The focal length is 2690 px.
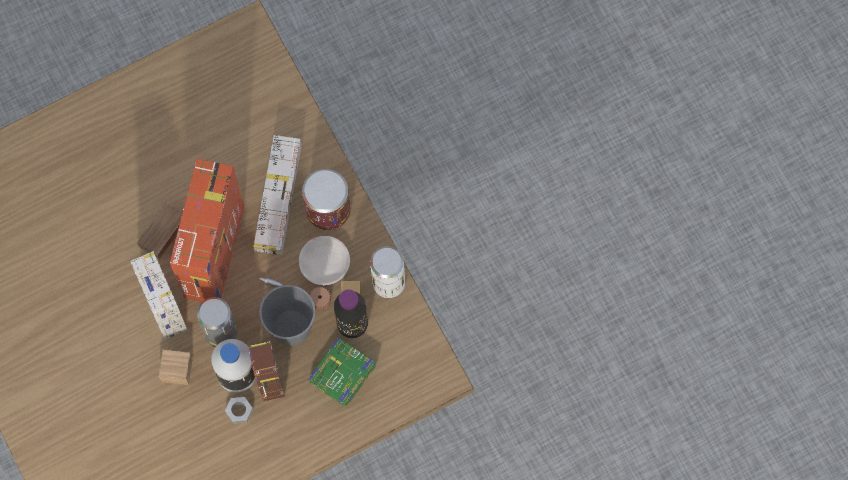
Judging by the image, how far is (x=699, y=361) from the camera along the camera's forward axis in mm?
4972

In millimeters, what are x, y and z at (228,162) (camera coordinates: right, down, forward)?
(-323, -128, 4449)

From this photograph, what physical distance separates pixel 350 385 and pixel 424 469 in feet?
2.126

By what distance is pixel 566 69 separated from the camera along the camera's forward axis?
513.0cm

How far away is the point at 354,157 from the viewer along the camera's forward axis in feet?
16.692

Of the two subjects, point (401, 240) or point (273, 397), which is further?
point (401, 240)

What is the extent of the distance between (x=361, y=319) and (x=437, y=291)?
751 millimetres

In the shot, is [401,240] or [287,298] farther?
[401,240]

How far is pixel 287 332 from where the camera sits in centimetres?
436.5

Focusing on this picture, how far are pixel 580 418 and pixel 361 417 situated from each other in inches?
28.75

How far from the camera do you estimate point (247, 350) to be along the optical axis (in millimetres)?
4251

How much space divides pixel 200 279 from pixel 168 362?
0.165 m

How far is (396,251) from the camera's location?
167.89 inches

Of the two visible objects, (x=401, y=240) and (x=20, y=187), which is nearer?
(x=20, y=187)

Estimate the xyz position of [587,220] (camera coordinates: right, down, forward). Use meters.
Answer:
(0.307, -0.037, 5.048)

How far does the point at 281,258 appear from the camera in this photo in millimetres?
4403

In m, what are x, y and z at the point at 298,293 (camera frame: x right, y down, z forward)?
(-0.201, 0.086, 4.298)

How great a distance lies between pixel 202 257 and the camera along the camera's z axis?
13.693 feet

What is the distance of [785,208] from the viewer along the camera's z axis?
505.0 cm

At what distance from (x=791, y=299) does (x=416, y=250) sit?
2.311ft

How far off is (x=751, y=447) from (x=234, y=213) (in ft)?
3.817
